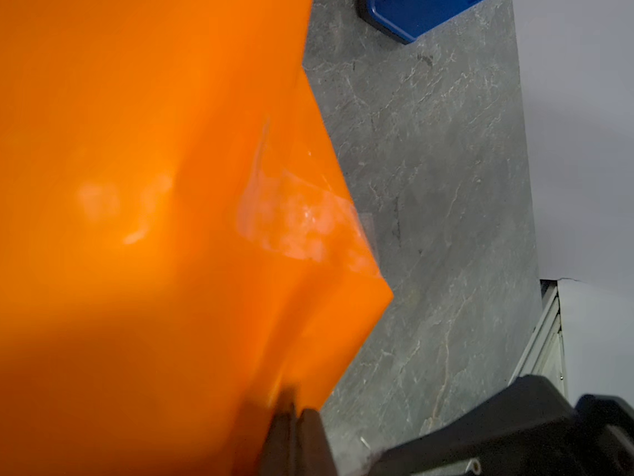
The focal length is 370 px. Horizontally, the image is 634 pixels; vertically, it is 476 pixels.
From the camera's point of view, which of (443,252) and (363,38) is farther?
(443,252)

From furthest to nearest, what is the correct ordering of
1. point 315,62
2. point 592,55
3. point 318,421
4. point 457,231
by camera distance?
1. point 592,55
2. point 457,231
3. point 315,62
4. point 318,421

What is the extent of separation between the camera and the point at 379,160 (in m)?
0.266

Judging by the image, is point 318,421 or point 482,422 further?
point 482,422

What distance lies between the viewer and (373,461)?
0.453 ft

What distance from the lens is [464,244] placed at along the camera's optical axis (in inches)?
14.80

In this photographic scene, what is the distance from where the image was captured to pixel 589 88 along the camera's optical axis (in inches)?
19.60

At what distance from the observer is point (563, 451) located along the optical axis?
15.3cm

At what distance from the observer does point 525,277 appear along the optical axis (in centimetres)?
52.0

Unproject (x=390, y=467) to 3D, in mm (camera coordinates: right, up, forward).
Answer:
(25, -74, 137)

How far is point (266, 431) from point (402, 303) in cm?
21.2

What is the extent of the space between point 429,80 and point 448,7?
0.258ft

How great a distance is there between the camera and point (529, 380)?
0.156 meters

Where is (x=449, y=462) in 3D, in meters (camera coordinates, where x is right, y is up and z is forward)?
(0.046, -0.073, 0.140)

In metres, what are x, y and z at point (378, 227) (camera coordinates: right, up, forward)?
(0.042, 0.008, 0.266)

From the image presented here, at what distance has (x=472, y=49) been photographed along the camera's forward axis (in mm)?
389

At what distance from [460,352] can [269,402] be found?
31.6cm

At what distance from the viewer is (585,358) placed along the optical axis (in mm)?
672

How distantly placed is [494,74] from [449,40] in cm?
11.9

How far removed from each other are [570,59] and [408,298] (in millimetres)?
408

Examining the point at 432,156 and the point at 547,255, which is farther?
the point at 547,255

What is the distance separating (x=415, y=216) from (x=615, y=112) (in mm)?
376

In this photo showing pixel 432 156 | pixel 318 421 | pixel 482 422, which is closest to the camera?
pixel 318 421
